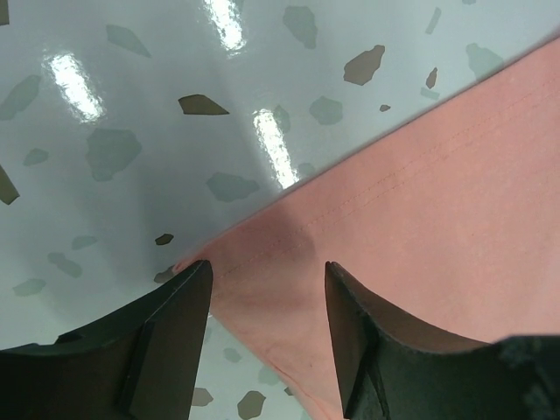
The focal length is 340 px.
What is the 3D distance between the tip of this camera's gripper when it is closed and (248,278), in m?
0.016

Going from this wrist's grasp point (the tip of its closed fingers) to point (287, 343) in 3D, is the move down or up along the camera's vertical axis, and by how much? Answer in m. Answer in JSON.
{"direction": "down", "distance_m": 0.045}

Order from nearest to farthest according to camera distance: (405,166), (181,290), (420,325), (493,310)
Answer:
(420,325) < (181,290) < (405,166) < (493,310)

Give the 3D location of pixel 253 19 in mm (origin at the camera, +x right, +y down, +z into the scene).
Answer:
(-12, -71, 124)

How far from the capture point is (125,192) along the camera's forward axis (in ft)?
0.435

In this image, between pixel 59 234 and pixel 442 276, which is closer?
pixel 59 234

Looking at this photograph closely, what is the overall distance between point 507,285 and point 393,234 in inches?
3.90

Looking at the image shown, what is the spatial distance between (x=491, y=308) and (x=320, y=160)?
0.157 m

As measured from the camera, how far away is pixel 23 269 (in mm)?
132

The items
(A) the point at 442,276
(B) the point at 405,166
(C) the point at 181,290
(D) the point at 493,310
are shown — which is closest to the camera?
(C) the point at 181,290

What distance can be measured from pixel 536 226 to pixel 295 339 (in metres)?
0.158

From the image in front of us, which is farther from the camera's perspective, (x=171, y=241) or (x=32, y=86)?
(x=171, y=241)

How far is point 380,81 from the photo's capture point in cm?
14.5

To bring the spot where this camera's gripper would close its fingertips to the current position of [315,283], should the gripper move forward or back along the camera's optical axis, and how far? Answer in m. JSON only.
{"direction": "forward", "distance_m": 0.023}

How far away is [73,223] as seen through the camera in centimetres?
13.1

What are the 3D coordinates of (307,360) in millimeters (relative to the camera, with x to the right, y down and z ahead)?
(12, 81, 188)

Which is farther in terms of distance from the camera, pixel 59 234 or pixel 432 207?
pixel 432 207

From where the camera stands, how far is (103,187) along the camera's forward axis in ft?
0.426

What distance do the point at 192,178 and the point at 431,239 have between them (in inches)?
5.04

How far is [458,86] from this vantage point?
0.512 feet

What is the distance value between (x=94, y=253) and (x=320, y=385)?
0.468 ft

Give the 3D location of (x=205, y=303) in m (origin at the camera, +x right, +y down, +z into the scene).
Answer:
(-0.032, 0.036, 0.135)

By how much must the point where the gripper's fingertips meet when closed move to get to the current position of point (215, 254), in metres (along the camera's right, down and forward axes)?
(-0.023, -0.006, 0.004)

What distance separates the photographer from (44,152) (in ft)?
0.395

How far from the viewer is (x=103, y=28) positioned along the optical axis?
113 mm

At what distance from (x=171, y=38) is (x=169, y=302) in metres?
0.090

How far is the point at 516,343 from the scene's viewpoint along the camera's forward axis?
3.5 centimetres
